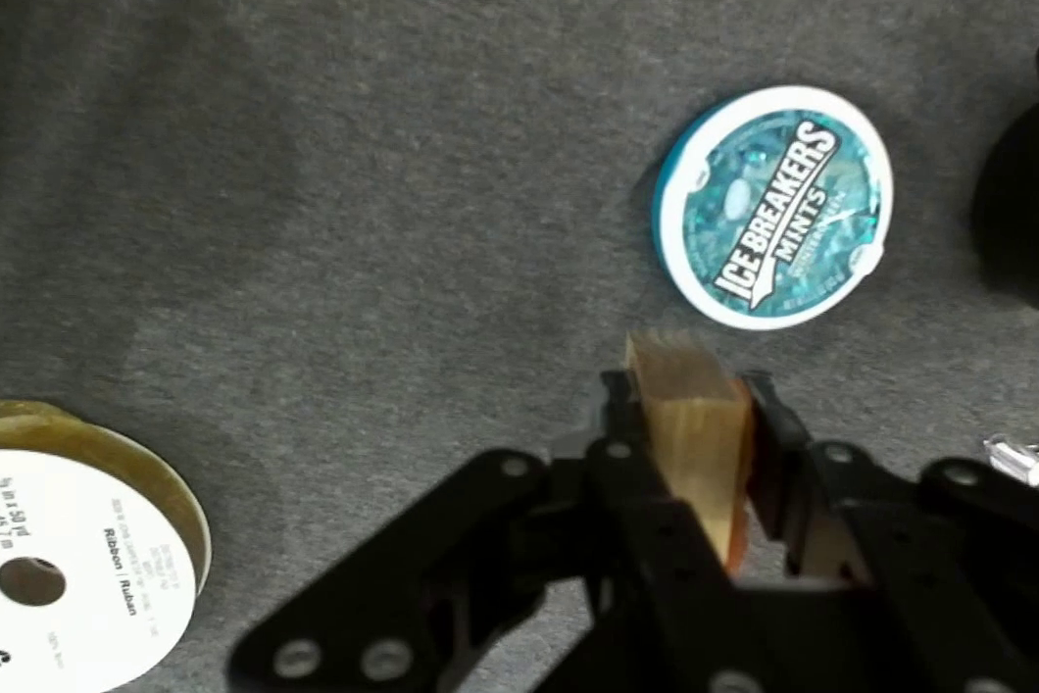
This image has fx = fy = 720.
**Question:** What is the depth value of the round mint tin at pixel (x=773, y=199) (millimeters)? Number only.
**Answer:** 227

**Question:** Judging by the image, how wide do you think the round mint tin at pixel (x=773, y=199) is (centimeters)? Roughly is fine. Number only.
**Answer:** 8

